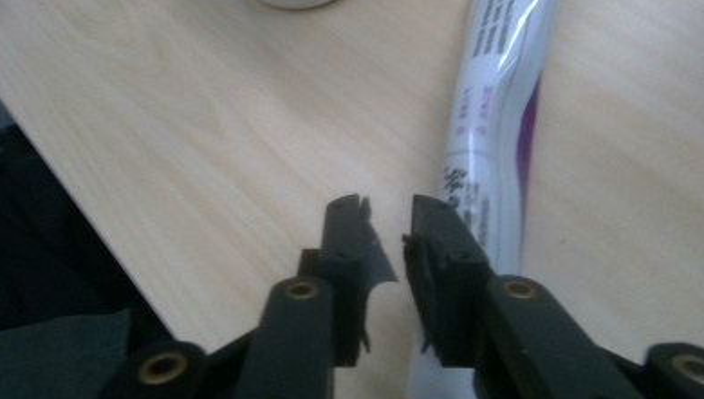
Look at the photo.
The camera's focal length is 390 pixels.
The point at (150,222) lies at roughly 15.9 centimetres from the camera.
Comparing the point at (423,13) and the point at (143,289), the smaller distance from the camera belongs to the point at (143,289).
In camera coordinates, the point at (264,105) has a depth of 17.4 centimetres.
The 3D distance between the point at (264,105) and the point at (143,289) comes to 9.0 centimetres.
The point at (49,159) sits 17.8 centimetres from the camera.
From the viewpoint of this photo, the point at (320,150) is 16.3 centimetres away.
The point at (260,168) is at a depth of 16.3 centimetres.
